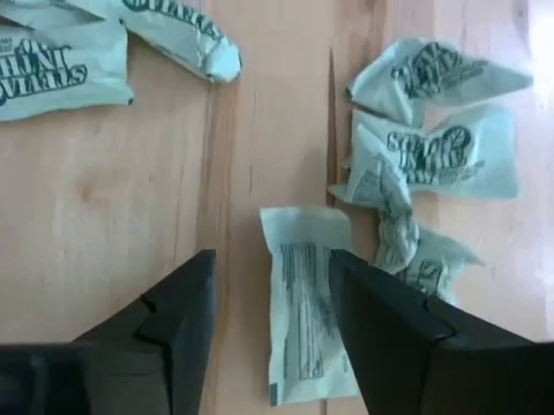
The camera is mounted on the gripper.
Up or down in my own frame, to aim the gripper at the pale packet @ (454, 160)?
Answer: up
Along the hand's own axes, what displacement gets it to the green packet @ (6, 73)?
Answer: left 8.3 cm, up 5.4 cm, forward 2.3 cm
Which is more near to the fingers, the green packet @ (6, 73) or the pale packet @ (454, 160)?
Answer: the pale packet
